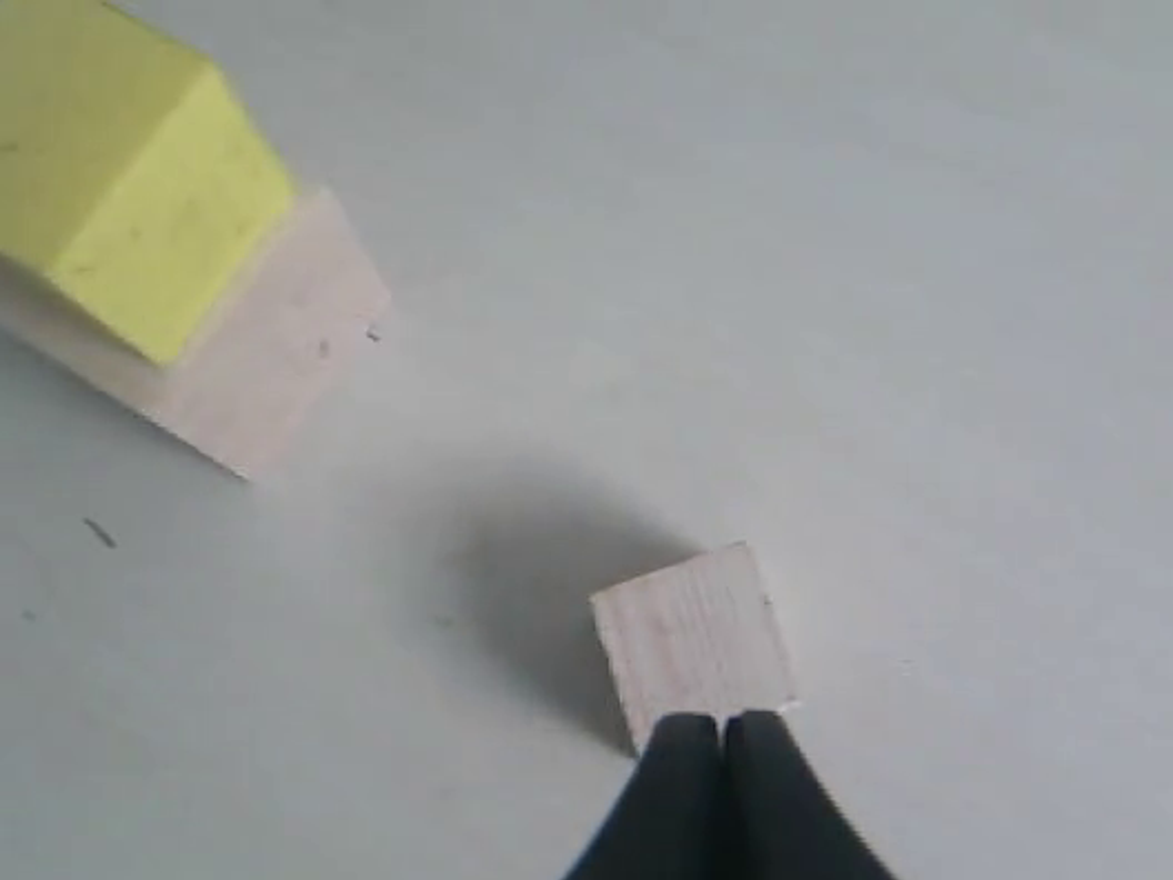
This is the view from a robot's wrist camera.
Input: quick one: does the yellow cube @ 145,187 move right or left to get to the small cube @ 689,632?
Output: right
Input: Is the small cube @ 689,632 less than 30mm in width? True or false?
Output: False.
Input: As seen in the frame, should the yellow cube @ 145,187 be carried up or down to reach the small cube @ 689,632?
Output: down
